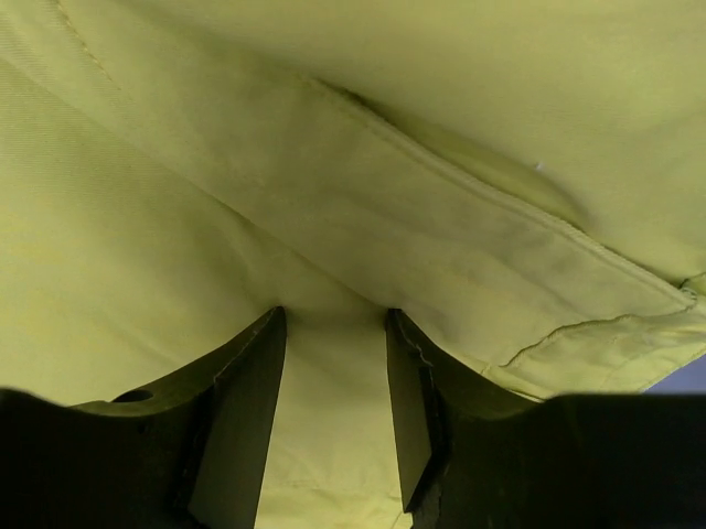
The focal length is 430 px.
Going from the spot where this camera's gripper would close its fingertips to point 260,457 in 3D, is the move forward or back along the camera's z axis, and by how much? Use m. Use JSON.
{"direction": "back", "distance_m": 0.039}

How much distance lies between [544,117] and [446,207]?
1.29 inches

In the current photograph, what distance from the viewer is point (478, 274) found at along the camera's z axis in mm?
135

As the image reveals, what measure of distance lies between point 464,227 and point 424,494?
0.072 metres

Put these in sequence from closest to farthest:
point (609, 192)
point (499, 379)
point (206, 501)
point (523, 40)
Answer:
point (206, 501) → point (523, 40) → point (609, 192) → point (499, 379)

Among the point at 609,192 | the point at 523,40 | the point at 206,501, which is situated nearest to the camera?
the point at 206,501

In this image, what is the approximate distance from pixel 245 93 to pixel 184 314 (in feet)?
0.248

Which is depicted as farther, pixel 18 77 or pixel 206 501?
pixel 18 77

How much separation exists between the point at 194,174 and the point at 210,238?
21 mm

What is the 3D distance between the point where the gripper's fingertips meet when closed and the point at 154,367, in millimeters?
69

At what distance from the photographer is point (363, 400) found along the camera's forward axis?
16.7cm

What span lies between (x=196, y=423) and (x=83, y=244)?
88 millimetres

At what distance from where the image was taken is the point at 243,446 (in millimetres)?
91

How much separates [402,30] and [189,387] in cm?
8.7

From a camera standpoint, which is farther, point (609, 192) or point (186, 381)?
point (609, 192)

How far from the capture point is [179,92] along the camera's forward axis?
0.103 meters

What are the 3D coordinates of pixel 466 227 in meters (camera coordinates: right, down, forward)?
(0.032, -0.012, 0.124)

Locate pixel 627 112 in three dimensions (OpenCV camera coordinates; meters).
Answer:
(0.067, -0.039, 0.104)

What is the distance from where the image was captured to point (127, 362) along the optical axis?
0.508 feet

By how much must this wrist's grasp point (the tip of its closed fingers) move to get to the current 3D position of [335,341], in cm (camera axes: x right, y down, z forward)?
(0.0, 0.8, 0.2)

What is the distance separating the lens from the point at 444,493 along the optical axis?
0.069 metres

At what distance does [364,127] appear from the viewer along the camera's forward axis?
0.354 feet

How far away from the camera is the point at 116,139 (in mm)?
110

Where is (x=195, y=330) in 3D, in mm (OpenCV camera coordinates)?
(-54, 20, 147)

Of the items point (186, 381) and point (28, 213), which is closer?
point (186, 381)

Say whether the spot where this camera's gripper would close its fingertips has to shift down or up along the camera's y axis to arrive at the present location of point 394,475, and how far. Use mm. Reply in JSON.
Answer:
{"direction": "down", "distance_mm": 72}

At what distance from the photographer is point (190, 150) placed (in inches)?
4.42
